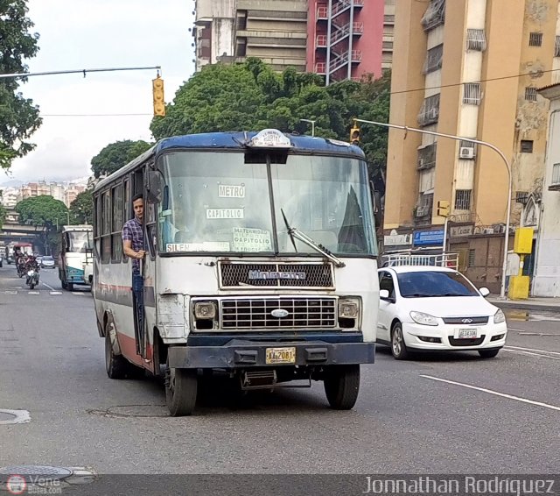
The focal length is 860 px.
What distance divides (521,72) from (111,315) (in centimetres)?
4564

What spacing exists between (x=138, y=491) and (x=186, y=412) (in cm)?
270

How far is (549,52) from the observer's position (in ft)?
172

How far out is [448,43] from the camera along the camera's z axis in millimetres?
53031

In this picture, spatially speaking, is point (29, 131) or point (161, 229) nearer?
point (161, 229)

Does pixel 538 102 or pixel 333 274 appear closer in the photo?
pixel 333 274

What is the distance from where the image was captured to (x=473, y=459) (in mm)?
6535

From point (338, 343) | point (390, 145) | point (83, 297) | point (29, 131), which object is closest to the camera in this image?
point (338, 343)

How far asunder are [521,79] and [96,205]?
145ft

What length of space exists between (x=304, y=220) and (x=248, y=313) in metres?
1.11

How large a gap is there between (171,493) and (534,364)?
348 inches

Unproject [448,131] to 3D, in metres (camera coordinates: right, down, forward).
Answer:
(10.32, -7.16, 52.75)

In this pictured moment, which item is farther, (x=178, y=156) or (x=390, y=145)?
(x=390, y=145)

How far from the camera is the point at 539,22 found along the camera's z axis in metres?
52.3

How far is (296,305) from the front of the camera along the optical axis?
318 inches

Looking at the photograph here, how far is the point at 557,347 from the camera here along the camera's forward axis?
16.2 meters

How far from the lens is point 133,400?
31.3 ft

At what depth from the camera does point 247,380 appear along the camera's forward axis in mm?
8195

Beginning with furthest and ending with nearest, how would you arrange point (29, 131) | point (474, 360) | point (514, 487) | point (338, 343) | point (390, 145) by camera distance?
1. point (390, 145)
2. point (29, 131)
3. point (474, 360)
4. point (338, 343)
5. point (514, 487)

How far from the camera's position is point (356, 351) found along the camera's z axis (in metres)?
8.23

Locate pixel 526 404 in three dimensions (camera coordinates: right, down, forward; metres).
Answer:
(2.63, 1.67, 9.20)

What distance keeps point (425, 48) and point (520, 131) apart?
9388 millimetres

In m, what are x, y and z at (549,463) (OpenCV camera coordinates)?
(2.00, 1.60, 6.41)
